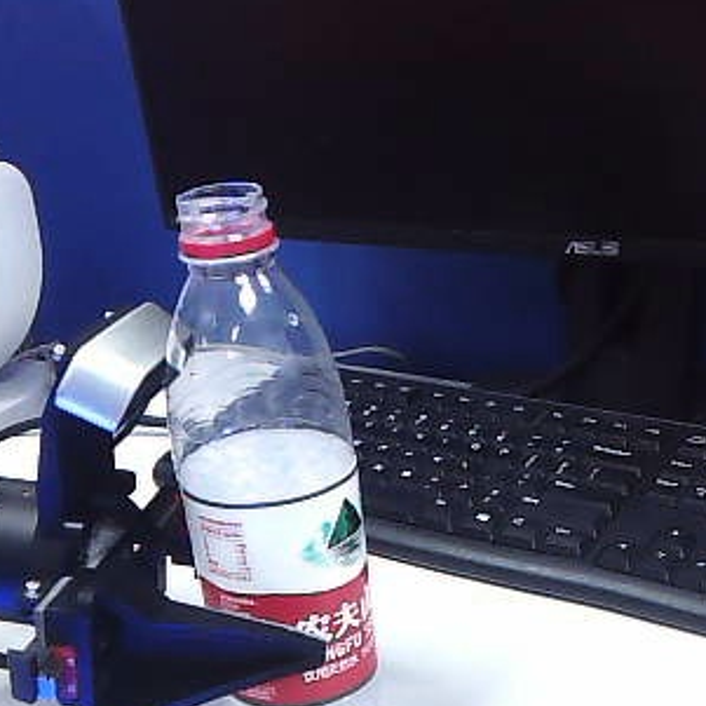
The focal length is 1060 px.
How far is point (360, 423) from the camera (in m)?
0.661
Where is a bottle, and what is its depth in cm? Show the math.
Position in the image: (256, 416)
Endpoints: (183, 495), (356, 462)
Apparent span = √((356 − 183)² + (495 − 462)²) = 176 px
True span ≈ 6.0 cm
Distance from the camera = focal length × true span / apparent span = 1060 × 6.0 / 176 = 36.1 cm
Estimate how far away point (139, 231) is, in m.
0.935
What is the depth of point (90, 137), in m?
0.920
